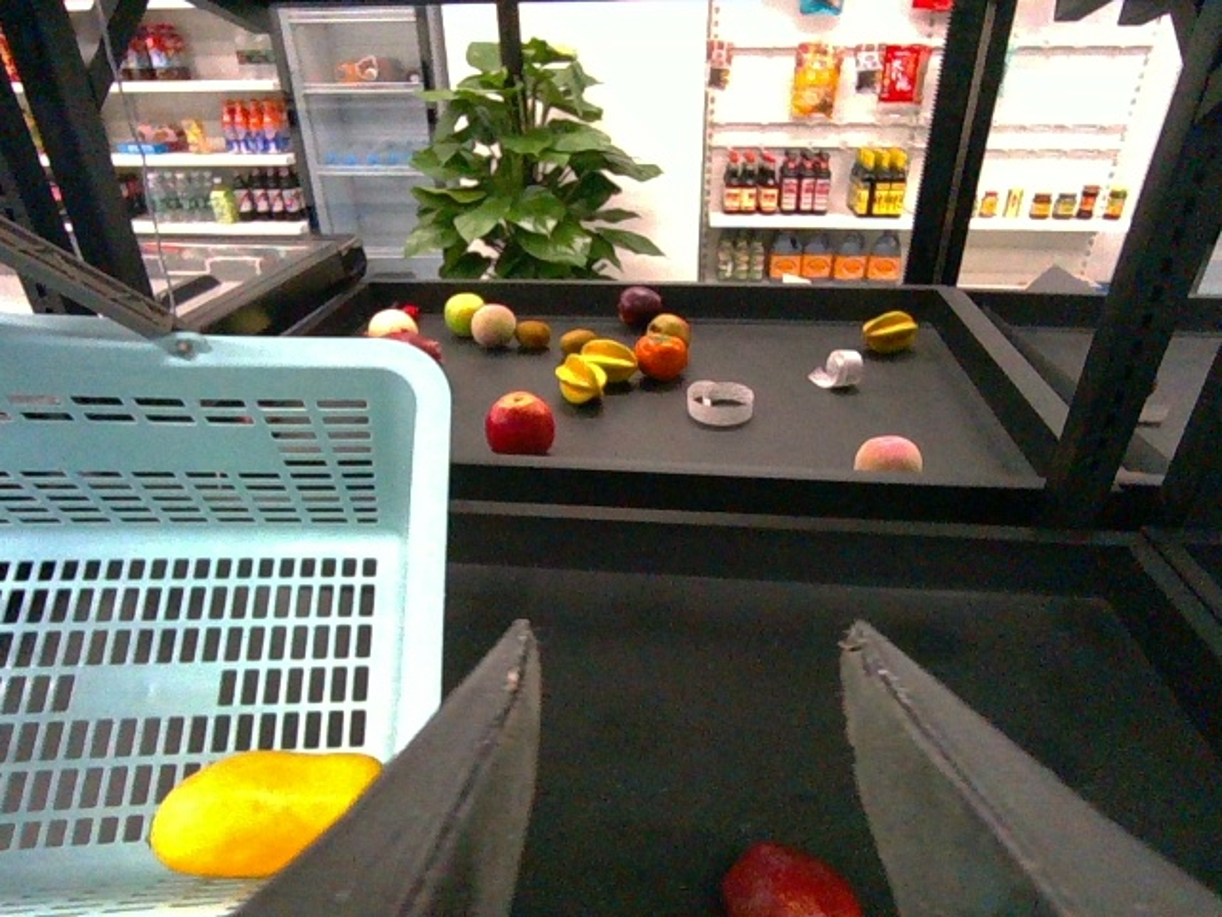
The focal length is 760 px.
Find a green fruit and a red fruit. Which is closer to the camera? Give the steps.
Green fruit: at (464, 304), depth ≈ 146.8 cm
Red fruit: at (774, 879), depth ≈ 48.9 cm
Depths: 48.9 < 146.8
Answer: red fruit
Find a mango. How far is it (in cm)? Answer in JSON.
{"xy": [252, 810], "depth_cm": 40.5}
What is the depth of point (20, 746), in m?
0.465
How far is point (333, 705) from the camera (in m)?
0.487
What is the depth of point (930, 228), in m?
1.799
